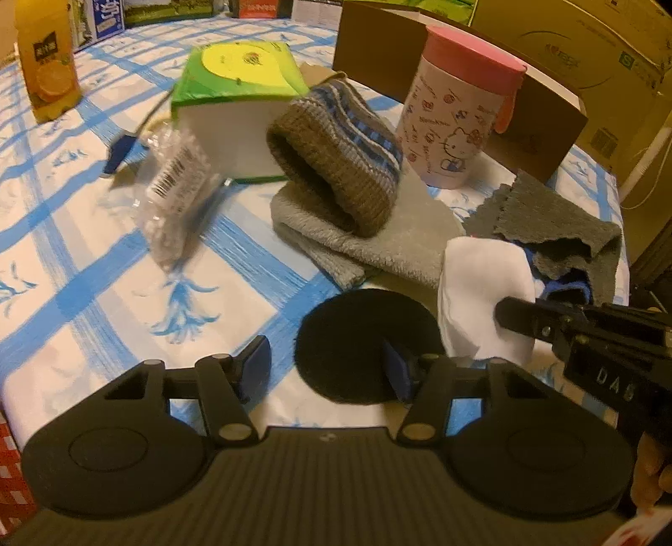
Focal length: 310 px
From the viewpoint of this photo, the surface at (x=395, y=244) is 0.19 metres away.
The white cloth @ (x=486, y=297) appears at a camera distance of 0.17 metres.
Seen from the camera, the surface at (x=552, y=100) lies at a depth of 0.24 metres.
